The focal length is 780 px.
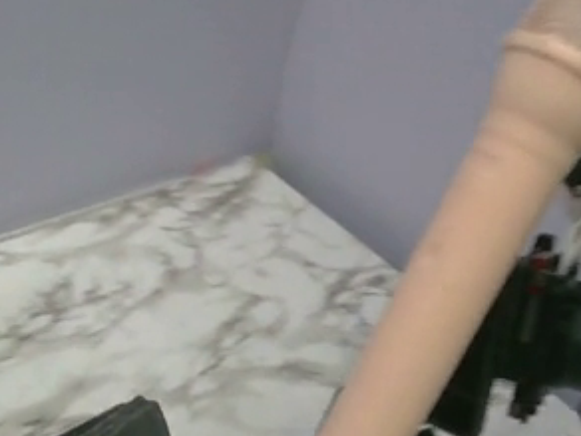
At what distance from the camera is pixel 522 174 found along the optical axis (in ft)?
0.865

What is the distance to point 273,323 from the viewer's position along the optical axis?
785 mm

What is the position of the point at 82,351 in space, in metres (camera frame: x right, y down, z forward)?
(-0.179, 0.118, 0.706)

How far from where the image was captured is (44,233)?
81.9 centimetres

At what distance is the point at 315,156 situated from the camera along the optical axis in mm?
994

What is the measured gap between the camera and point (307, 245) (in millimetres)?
897

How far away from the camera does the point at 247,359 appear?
2.420 feet

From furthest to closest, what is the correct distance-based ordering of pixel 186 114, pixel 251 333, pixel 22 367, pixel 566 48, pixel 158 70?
pixel 186 114 → pixel 158 70 → pixel 251 333 → pixel 22 367 → pixel 566 48

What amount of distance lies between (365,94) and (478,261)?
2.181 ft

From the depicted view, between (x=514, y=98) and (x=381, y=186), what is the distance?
669 millimetres

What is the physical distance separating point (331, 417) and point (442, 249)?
7.3 cm

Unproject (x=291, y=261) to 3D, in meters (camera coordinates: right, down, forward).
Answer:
(0.002, 0.049, 0.868)

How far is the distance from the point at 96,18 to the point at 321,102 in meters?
0.296

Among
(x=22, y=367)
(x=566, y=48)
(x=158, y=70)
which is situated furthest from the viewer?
(x=158, y=70)

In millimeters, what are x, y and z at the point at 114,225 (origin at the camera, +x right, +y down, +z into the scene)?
(-179, 11, 851)

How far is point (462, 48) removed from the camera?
0.806 meters

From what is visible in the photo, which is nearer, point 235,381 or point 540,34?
point 540,34

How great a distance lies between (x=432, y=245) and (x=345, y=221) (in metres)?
0.717

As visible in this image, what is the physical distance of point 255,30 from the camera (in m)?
0.905

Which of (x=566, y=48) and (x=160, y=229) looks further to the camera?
(x=160, y=229)

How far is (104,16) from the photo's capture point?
75.6cm

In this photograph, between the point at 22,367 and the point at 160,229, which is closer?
the point at 22,367

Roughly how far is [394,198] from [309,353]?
246 millimetres
